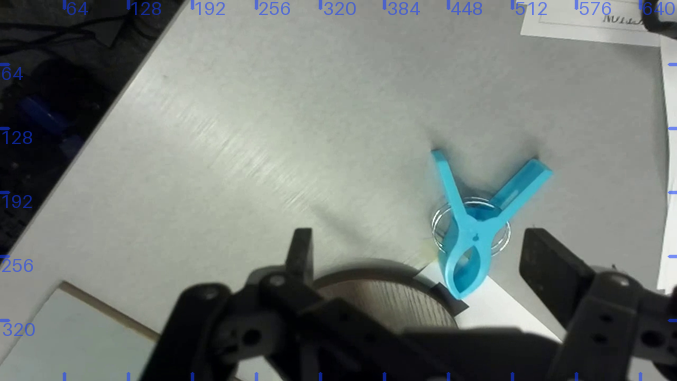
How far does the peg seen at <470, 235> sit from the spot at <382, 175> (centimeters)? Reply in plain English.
Around 7.7 cm.
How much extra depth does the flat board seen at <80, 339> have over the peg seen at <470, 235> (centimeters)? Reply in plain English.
Close to 7.8 cm.
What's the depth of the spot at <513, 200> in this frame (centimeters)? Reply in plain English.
27.5 cm, roughly.
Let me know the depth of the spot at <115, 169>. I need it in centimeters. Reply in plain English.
28.6 cm or so.
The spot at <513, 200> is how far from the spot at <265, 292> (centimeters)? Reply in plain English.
Best guess: 22.0 cm.
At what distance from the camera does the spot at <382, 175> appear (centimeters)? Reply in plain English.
Roughly 28.4 cm from the viewpoint.
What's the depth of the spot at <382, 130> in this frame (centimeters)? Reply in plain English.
Approximately 26.9 cm.
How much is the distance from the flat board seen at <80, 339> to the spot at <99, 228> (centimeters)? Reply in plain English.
They're about 12.7 cm apart.
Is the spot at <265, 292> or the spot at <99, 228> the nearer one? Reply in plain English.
The spot at <265, 292>, it seems.
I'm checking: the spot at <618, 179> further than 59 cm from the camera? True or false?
false
